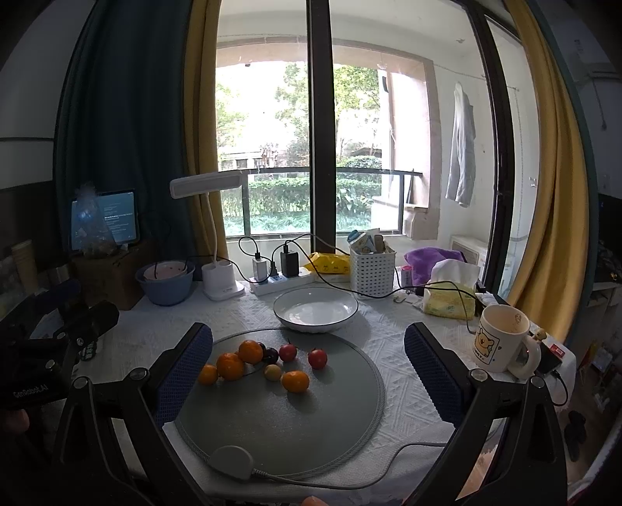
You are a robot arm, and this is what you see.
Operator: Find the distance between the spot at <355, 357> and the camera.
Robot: 36.4 centimeters
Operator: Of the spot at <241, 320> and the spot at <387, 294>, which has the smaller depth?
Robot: The spot at <241, 320>
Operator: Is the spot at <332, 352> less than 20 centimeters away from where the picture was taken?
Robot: No
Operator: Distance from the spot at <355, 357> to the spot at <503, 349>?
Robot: 24.6 centimeters
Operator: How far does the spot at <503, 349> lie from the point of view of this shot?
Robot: 25.0 centimeters
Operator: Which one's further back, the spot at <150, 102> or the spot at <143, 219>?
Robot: The spot at <143, 219>
